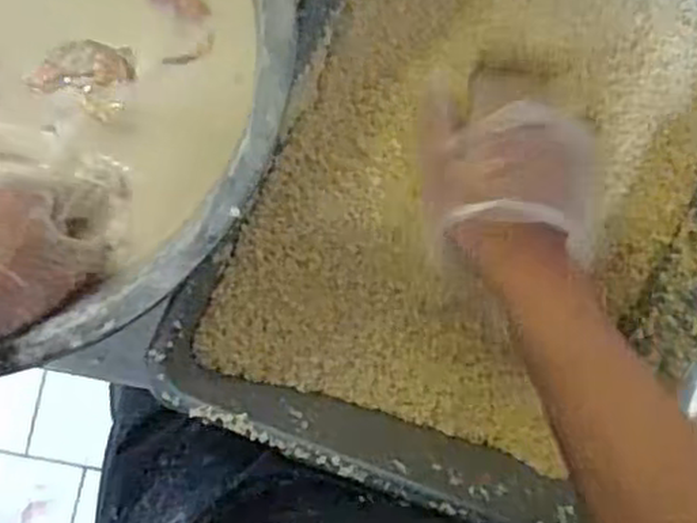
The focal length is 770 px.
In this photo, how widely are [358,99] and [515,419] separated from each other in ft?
0.80

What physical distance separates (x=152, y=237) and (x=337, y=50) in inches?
6.30

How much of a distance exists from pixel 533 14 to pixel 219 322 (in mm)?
282

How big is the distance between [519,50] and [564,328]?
0.20 m

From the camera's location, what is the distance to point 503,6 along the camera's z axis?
0.49 meters

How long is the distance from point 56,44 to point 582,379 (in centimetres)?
37.2

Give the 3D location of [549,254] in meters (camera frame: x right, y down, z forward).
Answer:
(0.114, -0.005, 0.416)

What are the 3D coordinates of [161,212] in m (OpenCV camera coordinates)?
(-0.111, -0.032, 0.489)

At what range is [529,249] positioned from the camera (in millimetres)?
417

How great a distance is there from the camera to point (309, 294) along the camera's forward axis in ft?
1.60

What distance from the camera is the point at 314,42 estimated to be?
0.44m

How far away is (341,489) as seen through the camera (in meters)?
0.43

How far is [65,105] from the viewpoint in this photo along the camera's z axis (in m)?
0.50

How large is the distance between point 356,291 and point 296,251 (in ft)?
0.16

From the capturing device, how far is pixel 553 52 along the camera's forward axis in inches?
19.39

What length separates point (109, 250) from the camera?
1.578 feet

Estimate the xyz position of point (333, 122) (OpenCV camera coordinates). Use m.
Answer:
(-0.006, -0.088, 0.477)

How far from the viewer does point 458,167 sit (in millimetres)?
437
